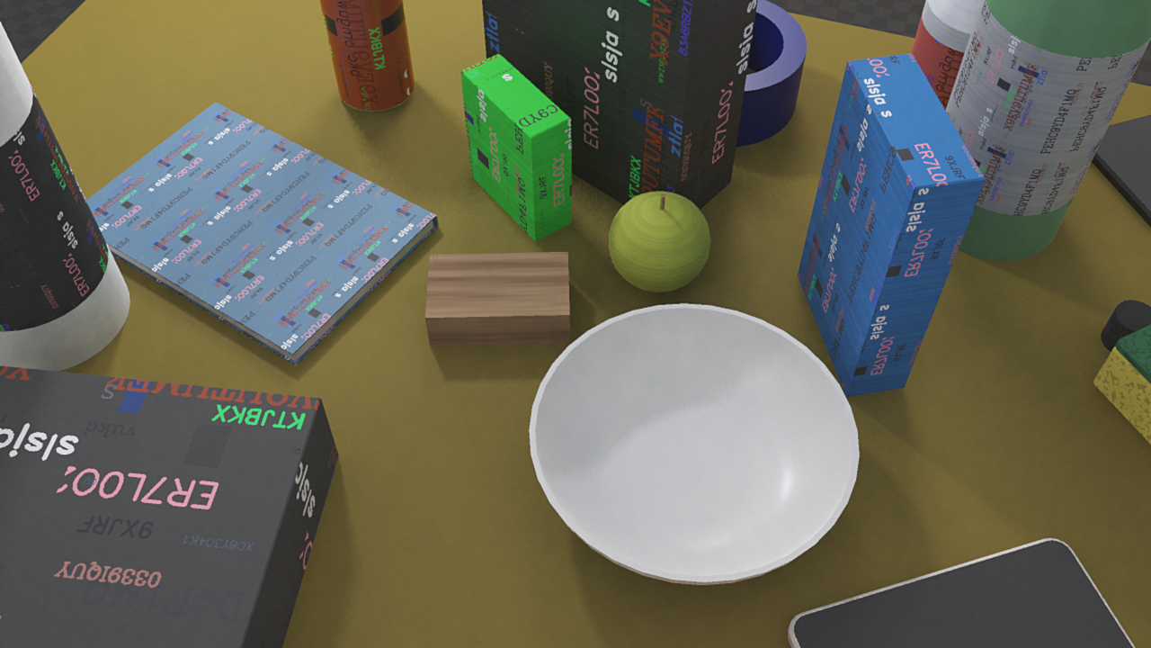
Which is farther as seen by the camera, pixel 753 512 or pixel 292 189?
pixel 292 189

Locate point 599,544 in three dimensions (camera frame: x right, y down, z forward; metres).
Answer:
(0.011, 0.104, 0.532)

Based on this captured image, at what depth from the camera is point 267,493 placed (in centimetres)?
53.2

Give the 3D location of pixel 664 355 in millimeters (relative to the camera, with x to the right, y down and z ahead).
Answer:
(49, 18, 631)

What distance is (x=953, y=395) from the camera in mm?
635

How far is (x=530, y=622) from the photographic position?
551 millimetres

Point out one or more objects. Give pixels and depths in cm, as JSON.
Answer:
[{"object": "block", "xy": [498, 299], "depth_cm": 64.5}, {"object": "book", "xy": [257, 229], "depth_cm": 69.9}]

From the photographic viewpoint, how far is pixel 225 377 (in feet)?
2.11

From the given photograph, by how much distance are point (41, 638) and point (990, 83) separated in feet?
1.78

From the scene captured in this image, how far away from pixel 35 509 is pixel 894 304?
16.80 inches

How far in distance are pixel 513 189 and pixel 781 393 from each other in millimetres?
208

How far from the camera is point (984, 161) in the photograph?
64.8 centimetres

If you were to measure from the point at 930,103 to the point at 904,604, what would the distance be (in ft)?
0.79

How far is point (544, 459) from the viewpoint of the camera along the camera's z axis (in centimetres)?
57.4

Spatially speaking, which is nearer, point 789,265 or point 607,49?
point 607,49

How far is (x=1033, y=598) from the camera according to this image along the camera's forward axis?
1.805 ft

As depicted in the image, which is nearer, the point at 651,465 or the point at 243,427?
the point at 243,427

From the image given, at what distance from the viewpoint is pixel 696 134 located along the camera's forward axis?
660mm
